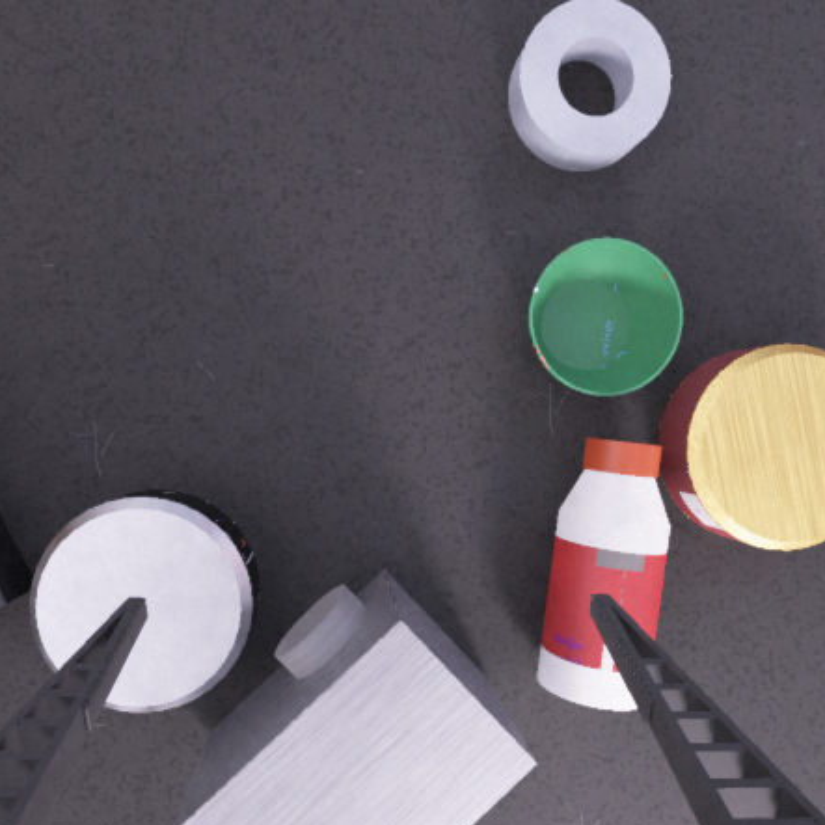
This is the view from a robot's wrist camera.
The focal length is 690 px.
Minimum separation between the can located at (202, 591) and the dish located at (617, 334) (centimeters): 14.3 cm
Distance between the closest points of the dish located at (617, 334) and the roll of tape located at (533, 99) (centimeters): 3.6 cm
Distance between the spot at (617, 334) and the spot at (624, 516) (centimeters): 8.6 cm
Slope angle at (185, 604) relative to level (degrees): 0°
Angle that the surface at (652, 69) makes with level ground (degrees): 0°
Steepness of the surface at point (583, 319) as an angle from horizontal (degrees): 0°
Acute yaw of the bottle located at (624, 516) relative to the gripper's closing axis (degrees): 83°
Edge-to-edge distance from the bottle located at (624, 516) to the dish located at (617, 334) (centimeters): 1.8 cm
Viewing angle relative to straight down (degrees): 7°
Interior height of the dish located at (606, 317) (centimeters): 2.4 cm
